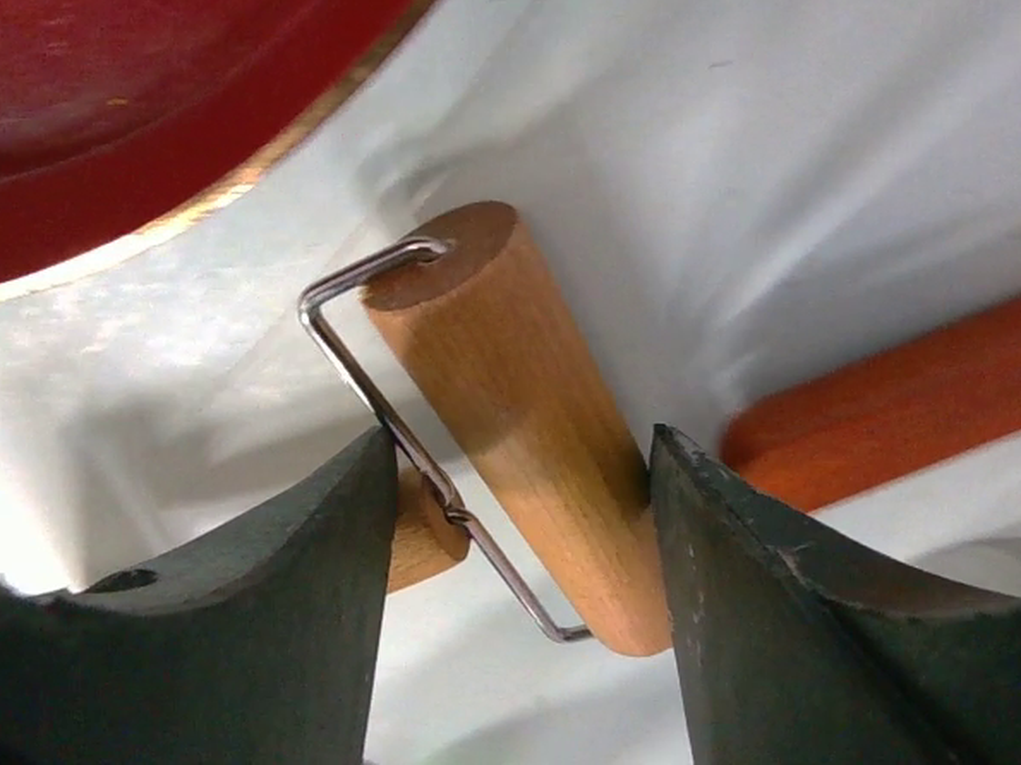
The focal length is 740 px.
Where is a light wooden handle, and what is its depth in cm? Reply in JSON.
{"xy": [467, 311], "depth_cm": 11.7}
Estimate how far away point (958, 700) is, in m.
0.05
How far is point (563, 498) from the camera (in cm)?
13.9
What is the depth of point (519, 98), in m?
0.12
